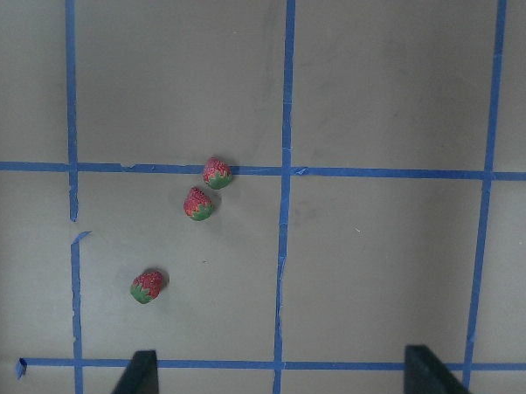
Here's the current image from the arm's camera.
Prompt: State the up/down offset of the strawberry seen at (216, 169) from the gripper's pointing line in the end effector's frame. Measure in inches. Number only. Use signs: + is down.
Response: -2.9

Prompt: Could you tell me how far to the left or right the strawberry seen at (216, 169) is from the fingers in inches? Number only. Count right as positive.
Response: -1.9

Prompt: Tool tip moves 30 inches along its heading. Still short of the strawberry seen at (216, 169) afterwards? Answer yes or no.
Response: no

